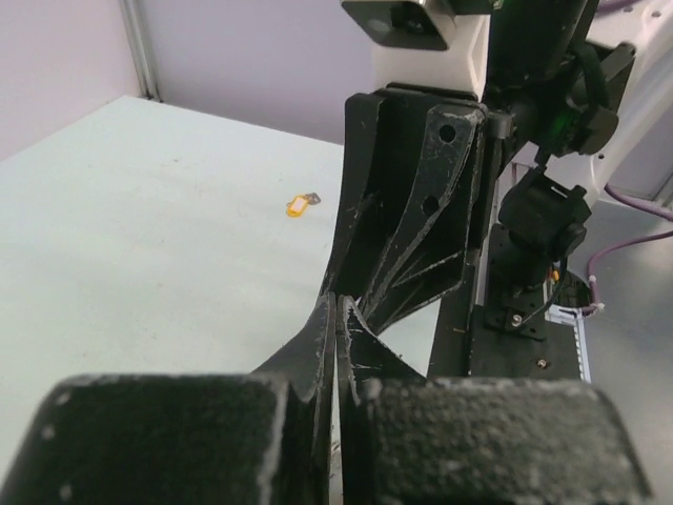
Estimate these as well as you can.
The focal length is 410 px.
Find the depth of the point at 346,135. 215 mm
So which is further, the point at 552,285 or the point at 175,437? the point at 552,285
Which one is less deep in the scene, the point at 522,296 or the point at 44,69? the point at 522,296
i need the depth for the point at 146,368 404 mm
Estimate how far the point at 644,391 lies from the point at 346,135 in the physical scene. 437 mm
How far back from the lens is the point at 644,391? 431 mm
